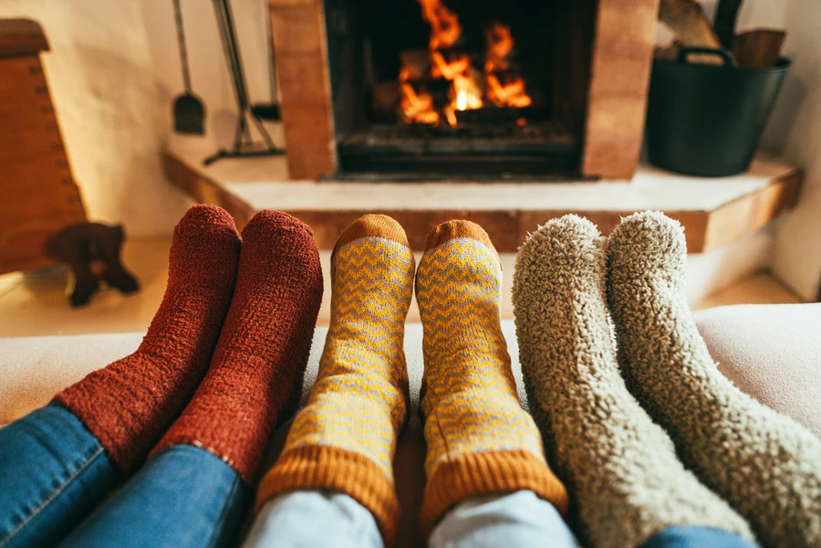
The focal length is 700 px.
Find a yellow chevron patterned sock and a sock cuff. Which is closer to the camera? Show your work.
Yellow chevron patterned sock: pixel (471, 380), depth ≈ 67.7 cm
Sock cuff: pixel (488, 482), depth ≈ 55.3 cm
Compare the depths: 55.3 < 67.7
Closer to the camera: sock cuff
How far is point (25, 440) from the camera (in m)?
0.585
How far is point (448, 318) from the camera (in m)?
0.794
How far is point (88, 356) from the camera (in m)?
0.817
